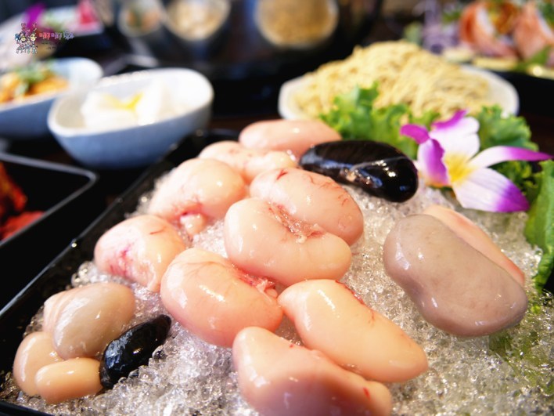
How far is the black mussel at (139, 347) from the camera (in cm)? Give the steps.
Edges: (99, 372), (171, 323)
True size ≈ 2.9 cm
Size in pixels = sqrt((171 - 99)^2 + (372 - 323)^2) = 87 px
Focal length ≈ 450 px
Depth = focal length * true size / size in pixels = 450 * 2.9 / 87 = 15.0 cm
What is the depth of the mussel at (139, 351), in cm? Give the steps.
Edges: (99, 373), (171, 324)
True size ≈ 2.9 cm
Size in pixels = sqrt((171 - 99)^2 + (373 - 324)^2) = 87 px
Depth = focal length * true size / size in pixels = 450 * 2.9 / 87 = 15.0 cm
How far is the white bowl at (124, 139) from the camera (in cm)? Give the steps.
Edges: (48, 125), (214, 97)
True size ≈ 12.3 cm
Size in pixels = sqrt((214 - 48)^2 + (125 - 97)^2) = 168 px
Depth = focal length * true size / size in pixels = 450 * 12.3 / 168 = 32.9 cm
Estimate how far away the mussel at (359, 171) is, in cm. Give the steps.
Edges: (307, 149), (416, 192)
True size ≈ 5.4 cm
Size in pixels = sqrt((416 - 307)^2 + (192 - 149)^2) = 117 px
Depth = focal length * true size / size in pixels = 450 * 5.4 / 117 = 20.8 cm
